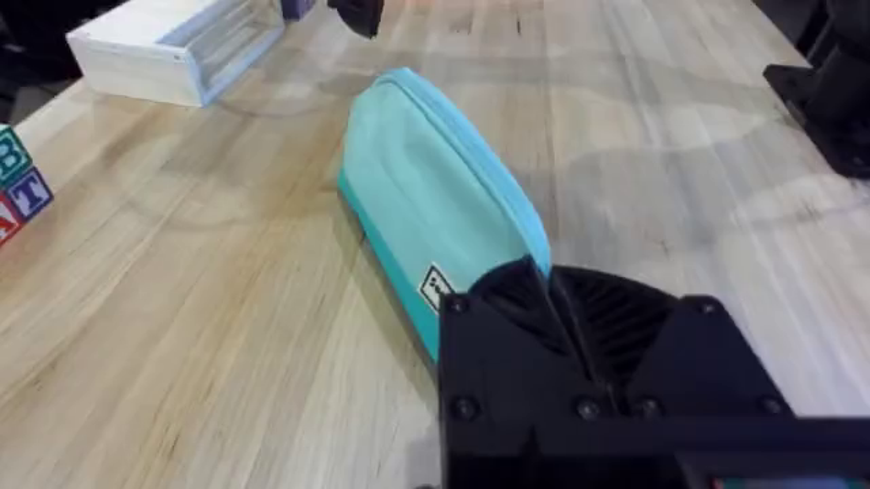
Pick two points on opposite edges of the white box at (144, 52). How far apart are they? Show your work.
Real size: about 19.1 cm
Edges: (74, 52), (264, 52)
Size in the image = 264 - 74 = 190 px
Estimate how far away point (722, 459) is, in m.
0.09
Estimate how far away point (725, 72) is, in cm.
62.2
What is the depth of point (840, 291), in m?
0.34
